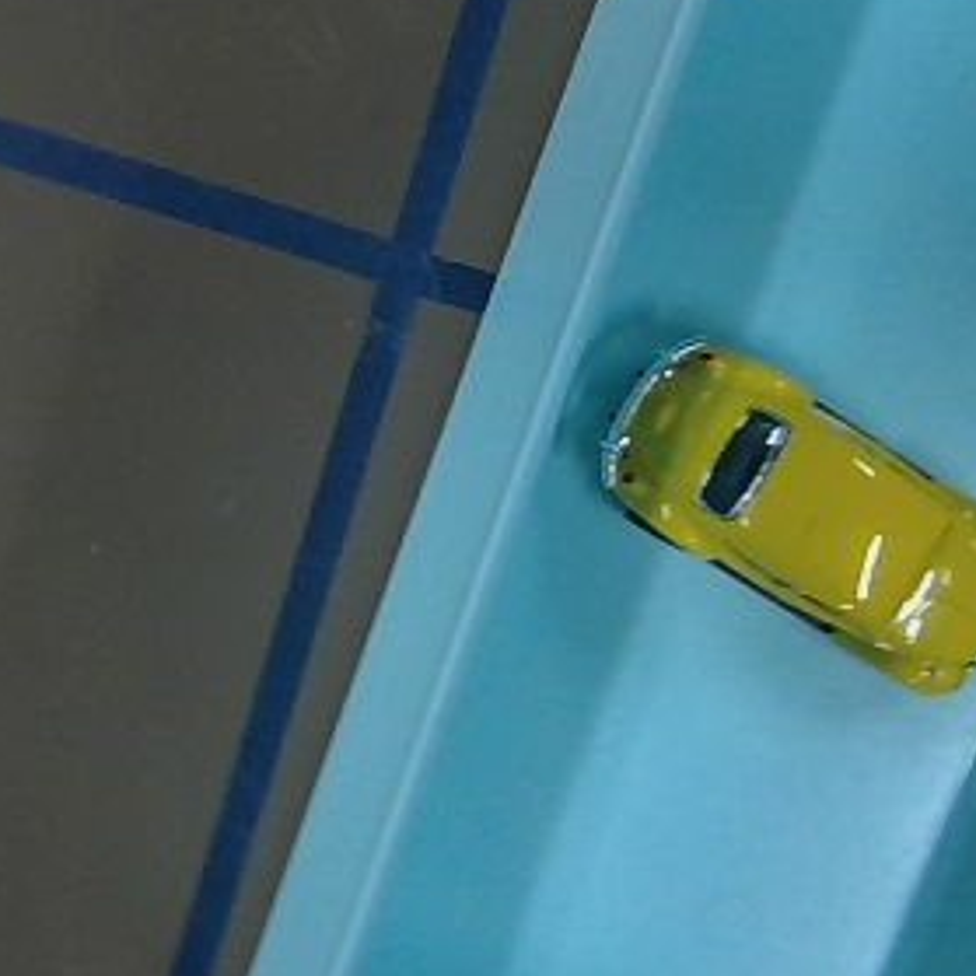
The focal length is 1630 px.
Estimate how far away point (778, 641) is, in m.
0.41
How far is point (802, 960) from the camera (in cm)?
42.1
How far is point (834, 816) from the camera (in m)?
0.41
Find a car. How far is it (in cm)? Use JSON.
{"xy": [725, 453], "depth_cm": 36.1}
